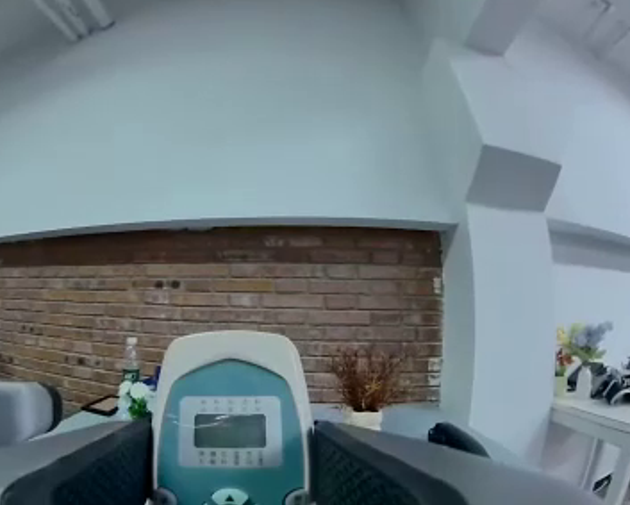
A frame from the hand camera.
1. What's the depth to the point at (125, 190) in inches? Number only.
35.0
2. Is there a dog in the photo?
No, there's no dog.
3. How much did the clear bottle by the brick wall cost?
The photo doesn't show the bottle's price, so I can't tell.
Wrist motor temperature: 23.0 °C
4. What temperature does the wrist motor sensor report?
23.0 °C
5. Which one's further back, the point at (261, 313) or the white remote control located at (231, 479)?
point at (261, 313)
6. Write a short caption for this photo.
A handheld device with a small screen sits between gripper jaws in a room with white walls and exposed brick.
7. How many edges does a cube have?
Twelve edges
